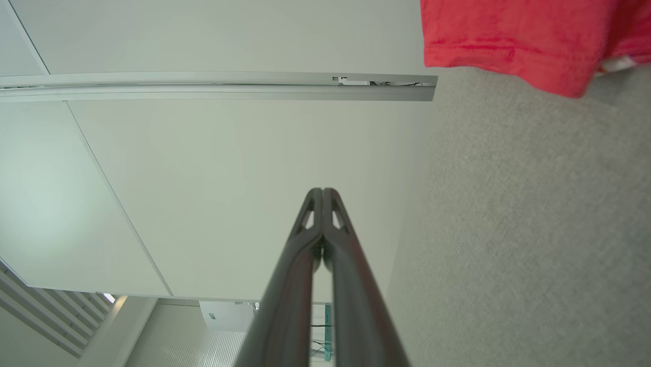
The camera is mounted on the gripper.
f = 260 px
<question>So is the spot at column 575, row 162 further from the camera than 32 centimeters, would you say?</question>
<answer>No</answer>
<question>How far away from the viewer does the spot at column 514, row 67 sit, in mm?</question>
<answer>Somewhere near 144 millimeters.</answer>
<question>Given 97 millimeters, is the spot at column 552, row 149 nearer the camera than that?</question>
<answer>No</answer>
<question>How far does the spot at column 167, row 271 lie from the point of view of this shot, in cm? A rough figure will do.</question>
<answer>Somewhere near 114 centimeters.</answer>
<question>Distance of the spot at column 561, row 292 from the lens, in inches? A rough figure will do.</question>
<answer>Estimated at 5 inches.</answer>
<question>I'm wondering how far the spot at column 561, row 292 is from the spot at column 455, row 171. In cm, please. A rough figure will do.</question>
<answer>Around 15 centimeters.</answer>
